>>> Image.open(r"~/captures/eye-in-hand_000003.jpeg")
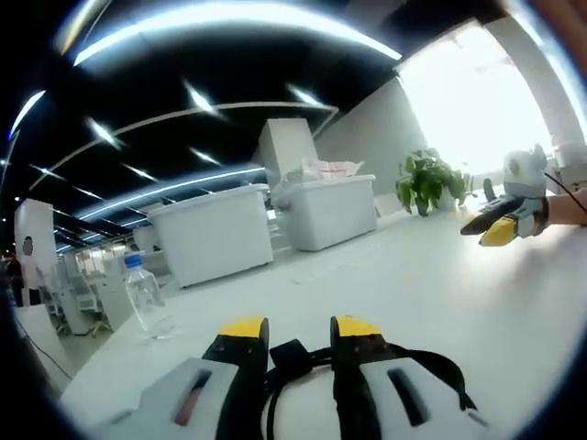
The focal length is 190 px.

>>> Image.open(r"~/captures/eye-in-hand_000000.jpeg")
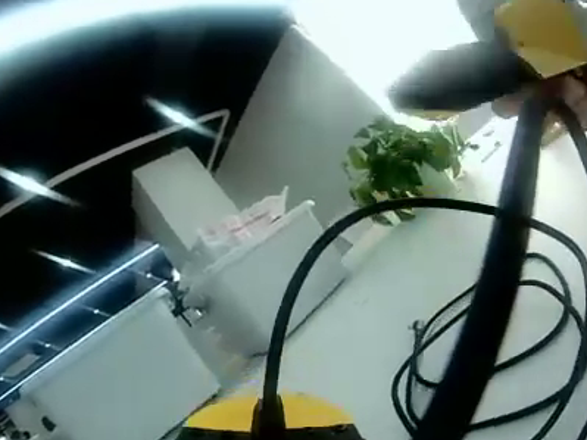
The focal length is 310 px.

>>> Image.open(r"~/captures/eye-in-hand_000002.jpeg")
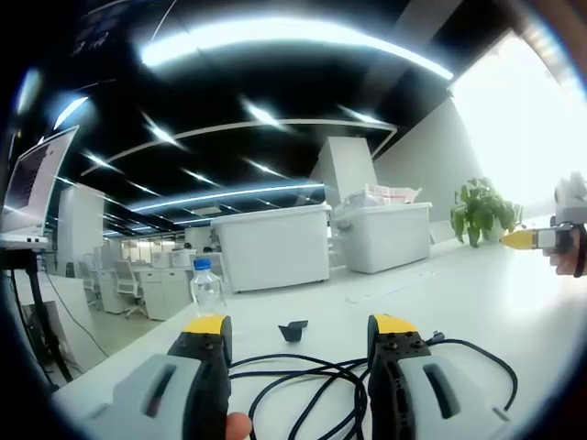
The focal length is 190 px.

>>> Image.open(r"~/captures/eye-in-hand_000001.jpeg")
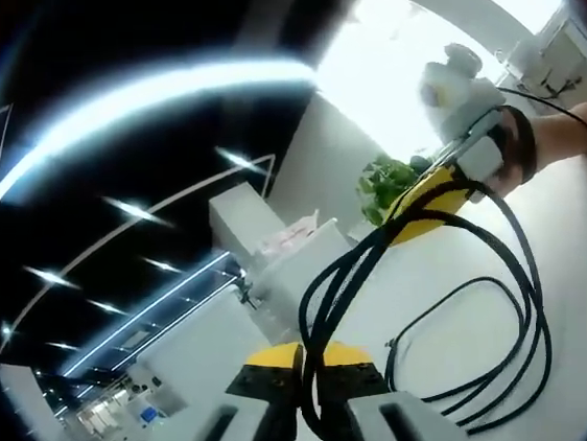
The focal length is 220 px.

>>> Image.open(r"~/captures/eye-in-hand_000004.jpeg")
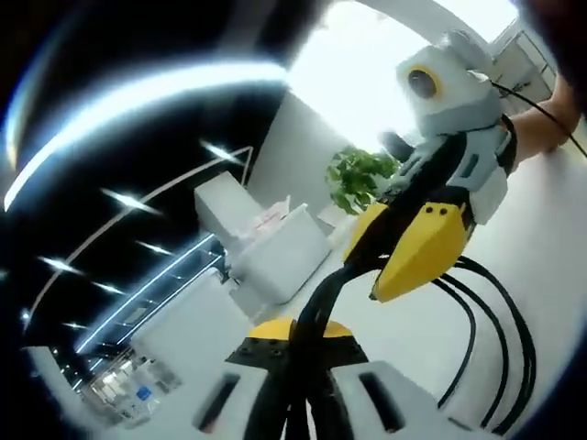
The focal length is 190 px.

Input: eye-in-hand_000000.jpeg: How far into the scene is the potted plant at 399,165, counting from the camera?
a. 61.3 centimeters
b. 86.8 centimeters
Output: b.
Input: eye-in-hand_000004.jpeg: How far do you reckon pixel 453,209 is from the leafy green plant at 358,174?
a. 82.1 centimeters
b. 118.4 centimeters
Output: a.
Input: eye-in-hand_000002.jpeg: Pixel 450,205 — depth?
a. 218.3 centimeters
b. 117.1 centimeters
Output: a.
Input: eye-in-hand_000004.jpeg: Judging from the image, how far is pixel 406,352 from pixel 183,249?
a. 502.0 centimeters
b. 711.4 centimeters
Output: a.
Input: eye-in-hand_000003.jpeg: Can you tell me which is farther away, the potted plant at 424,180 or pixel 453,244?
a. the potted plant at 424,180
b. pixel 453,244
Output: a.
